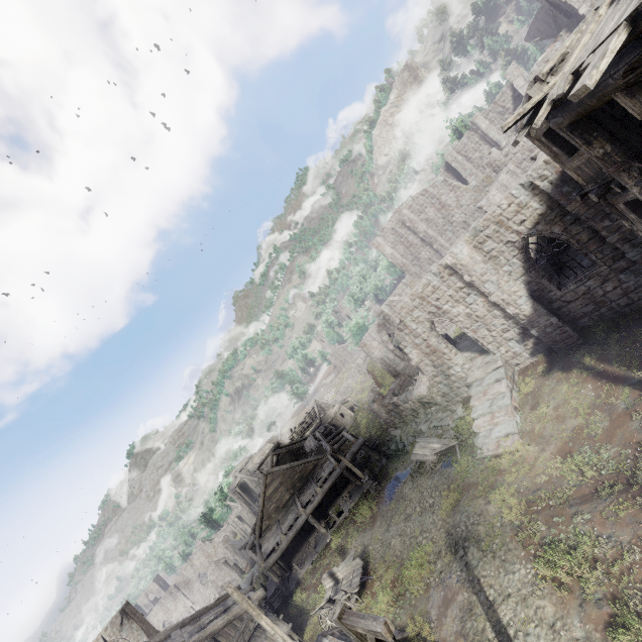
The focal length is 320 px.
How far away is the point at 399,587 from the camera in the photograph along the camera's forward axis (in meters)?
14.5

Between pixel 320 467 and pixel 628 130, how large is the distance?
87.4ft

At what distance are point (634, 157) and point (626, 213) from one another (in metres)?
2.64

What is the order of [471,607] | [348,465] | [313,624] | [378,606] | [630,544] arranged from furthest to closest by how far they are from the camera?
1. [348,465]
2. [313,624]
3. [378,606]
4. [471,607]
5. [630,544]

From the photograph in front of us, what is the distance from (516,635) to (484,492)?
5.39m

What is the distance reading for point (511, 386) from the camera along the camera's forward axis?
1727cm

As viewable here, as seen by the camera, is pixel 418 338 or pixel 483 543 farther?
pixel 418 338

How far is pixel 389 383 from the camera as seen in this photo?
36.3 m

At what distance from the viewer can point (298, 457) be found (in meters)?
40.4

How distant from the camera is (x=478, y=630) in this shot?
10.2 metres

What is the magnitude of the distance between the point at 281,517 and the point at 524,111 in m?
29.0

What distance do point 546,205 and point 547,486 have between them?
11.3 meters

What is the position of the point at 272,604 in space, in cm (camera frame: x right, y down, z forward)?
(-343, 2002, 2286)

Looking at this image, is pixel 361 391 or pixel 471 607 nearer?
pixel 471 607

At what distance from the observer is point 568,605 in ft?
28.6

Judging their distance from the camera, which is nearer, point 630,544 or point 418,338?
point 630,544

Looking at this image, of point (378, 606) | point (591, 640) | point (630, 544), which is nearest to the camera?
point (591, 640)

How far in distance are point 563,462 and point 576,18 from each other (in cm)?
3571

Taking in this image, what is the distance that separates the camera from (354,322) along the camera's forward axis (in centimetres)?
7305

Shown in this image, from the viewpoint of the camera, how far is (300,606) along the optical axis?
801 inches

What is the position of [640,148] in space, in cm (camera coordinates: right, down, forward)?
(721, -388, 727)

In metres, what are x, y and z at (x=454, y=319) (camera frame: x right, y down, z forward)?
(7.77, -0.09, 18.69)

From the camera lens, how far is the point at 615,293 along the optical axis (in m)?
14.0
